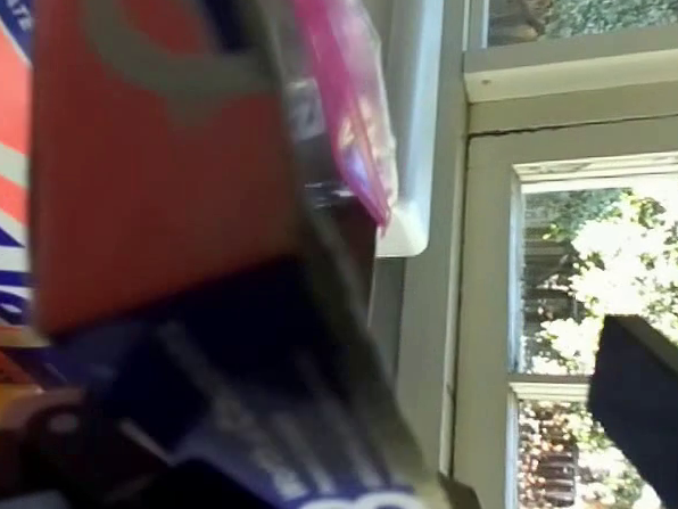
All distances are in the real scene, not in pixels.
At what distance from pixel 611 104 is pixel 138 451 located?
93.7 centimetres

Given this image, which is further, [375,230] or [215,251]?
[375,230]

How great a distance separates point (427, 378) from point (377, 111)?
554 mm

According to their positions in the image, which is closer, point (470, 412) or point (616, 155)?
point (470, 412)

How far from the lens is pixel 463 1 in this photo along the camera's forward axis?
3.401 feet

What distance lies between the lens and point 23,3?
0.162 metres

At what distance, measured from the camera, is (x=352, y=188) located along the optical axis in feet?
1.066

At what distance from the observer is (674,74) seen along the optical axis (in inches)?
37.75

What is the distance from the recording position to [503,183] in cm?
94.9

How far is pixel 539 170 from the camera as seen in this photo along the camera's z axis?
0.956 metres

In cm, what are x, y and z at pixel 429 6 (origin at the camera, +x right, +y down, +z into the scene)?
(7.7, -21.7, 75.0)

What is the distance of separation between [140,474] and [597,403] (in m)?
0.100

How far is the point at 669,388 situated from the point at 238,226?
0.088 meters

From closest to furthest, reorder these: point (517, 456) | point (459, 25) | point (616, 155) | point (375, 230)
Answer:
point (375, 230)
point (517, 456)
point (616, 155)
point (459, 25)

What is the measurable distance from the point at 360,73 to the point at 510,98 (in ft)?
2.564

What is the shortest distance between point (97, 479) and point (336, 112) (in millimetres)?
185

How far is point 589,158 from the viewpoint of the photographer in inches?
37.00

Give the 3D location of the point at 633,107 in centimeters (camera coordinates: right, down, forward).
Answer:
(31.0, -15.8, 95.6)

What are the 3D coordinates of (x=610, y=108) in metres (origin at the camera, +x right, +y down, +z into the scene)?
(0.289, -0.159, 0.963)

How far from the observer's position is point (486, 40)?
1.048m

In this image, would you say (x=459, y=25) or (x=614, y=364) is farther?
(x=459, y=25)

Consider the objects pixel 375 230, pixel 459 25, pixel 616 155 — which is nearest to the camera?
pixel 375 230

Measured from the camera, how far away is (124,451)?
0.344 ft
